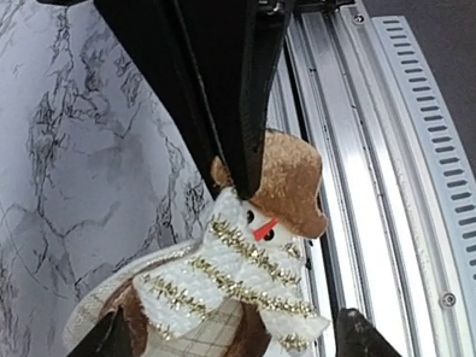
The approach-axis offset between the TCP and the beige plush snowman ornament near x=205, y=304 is 0.015 m.
